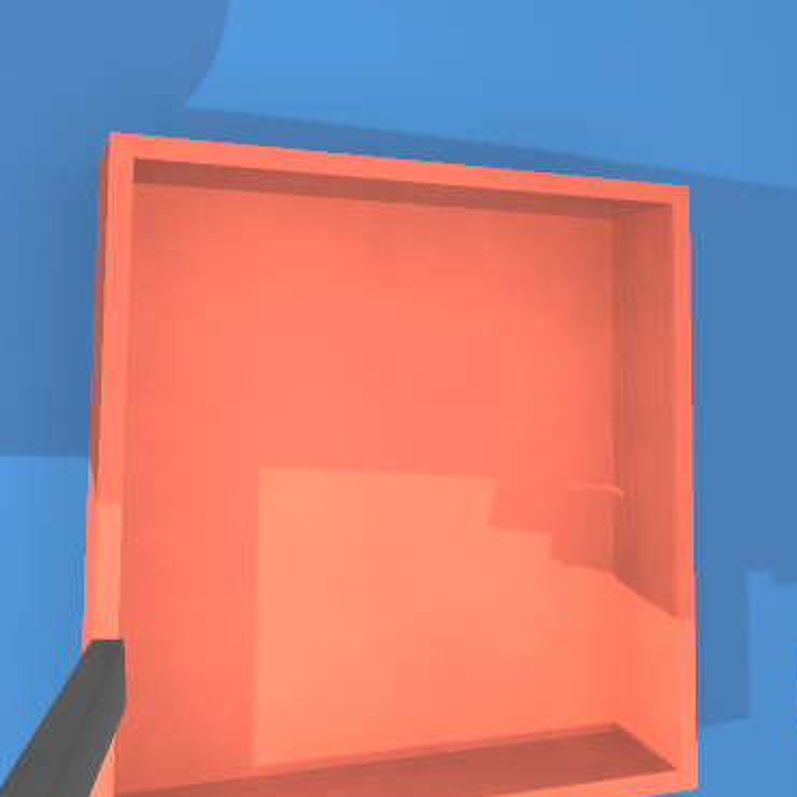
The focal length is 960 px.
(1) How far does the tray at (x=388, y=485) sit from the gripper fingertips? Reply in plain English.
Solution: Close to 0.108 m.
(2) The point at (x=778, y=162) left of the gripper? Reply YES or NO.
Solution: NO
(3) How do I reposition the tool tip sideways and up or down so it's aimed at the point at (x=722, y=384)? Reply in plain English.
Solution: 0.097 m right and 0.006 m up, roughly.
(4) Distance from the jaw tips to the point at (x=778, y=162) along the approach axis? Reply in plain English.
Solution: Still 0.179 m.
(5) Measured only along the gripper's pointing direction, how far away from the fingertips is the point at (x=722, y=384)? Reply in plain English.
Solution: Around 0.153 m forward.
